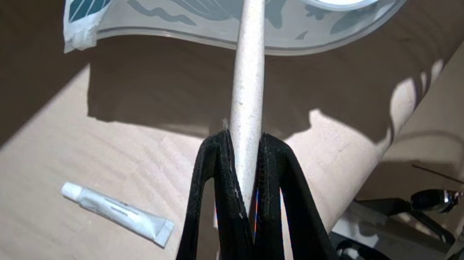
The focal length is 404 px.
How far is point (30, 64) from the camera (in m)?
0.285
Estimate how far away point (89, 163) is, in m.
0.267
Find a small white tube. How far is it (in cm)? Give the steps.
Pixel: (117, 214)
Edge pixels: (65, 182), (170, 235)
Size in the image = √((170 − 65)² + (235 − 182)²) = 118 px
True size ≈ 7.4 cm
Distance = focal length × true size / size in the image = 404 × 7.4 / 118 = 25.3 cm
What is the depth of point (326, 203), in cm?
27.6
